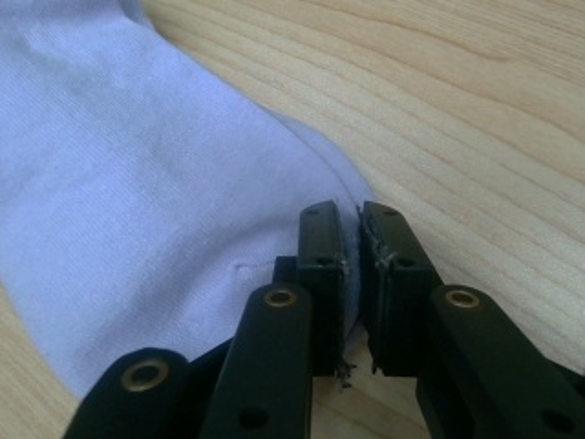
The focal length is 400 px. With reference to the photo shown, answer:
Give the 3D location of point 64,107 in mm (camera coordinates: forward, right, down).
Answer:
(114, -64, -32)

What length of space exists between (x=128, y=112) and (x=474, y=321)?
10.5 cm

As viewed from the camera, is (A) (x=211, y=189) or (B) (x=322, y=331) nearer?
(B) (x=322, y=331)

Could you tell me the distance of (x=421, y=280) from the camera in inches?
2.84

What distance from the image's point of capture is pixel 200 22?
157mm

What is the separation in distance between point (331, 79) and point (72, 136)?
3.25 inches

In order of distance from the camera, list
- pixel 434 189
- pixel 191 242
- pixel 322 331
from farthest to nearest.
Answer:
pixel 434 189 → pixel 191 242 → pixel 322 331

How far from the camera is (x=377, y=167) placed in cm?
12.3

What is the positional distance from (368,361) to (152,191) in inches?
2.68

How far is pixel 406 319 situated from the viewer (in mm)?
74

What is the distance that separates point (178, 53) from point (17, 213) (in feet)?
0.223

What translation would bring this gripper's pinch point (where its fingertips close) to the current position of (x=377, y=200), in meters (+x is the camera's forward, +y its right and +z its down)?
(0.004, 0.012, -0.012)

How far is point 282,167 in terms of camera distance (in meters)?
0.101

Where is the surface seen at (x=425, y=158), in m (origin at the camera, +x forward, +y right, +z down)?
(0.121, 0.041, -0.019)

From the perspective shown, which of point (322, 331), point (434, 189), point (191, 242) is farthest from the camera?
point (434, 189)

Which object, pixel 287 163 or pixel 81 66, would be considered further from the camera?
pixel 81 66

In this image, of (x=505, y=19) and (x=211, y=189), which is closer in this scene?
(x=211, y=189)

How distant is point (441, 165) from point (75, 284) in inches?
4.13

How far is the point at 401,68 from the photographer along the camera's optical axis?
0.134 metres

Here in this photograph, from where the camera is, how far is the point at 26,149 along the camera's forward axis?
0.108 meters

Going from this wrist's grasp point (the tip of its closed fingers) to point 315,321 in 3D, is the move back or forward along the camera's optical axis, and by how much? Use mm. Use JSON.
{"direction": "back", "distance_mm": 37}

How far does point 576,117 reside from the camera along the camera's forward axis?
0.117 meters

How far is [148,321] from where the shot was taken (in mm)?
94

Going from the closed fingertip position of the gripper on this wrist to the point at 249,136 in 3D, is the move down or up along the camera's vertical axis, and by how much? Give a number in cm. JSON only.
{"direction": "up", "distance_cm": 2.9}

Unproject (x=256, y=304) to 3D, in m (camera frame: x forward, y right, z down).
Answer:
(0.068, -0.006, 0.015)

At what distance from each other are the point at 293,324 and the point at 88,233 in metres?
0.063

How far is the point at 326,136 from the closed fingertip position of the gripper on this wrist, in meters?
0.038
